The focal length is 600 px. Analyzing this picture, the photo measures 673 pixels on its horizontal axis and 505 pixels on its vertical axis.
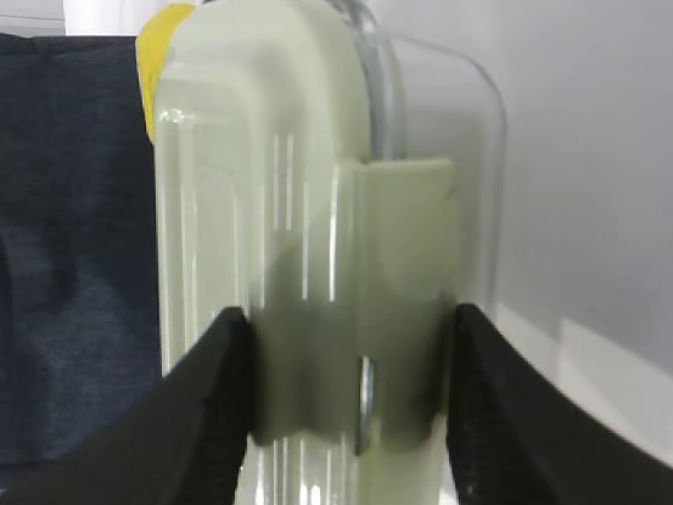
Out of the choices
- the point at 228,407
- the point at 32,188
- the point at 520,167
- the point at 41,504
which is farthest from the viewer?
the point at 32,188

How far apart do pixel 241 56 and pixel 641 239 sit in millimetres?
83

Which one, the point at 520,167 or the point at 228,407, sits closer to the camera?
the point at 228,407

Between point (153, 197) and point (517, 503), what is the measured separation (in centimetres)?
28.4

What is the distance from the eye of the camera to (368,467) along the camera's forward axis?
102mm

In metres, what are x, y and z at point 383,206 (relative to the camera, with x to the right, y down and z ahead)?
(0.007, -0.007, 0.093)

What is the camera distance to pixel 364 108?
0.305 feet

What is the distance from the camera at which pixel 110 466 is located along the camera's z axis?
0.069 meters

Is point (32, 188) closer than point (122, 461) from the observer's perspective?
No

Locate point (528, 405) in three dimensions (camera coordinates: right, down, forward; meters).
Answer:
(0.026, 0.021, 0.082)

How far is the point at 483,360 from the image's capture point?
0.306 ft

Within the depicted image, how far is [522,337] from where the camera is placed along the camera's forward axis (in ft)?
0.464

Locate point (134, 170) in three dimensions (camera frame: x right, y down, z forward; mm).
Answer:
(-106, -43, 317)

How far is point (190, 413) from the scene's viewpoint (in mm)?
81

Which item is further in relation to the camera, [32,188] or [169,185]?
[32,188]

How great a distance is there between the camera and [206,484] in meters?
0.080

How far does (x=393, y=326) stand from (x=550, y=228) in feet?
0.172

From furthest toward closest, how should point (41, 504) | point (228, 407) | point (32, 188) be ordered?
1. point (32, 188)
2. point (228, 407)
3. point (41, 504)

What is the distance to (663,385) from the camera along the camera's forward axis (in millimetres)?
112

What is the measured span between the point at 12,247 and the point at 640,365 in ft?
0.882

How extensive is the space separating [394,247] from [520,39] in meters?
0.068

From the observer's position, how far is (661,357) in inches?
4.38

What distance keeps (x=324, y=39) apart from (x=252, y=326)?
5.2 cm
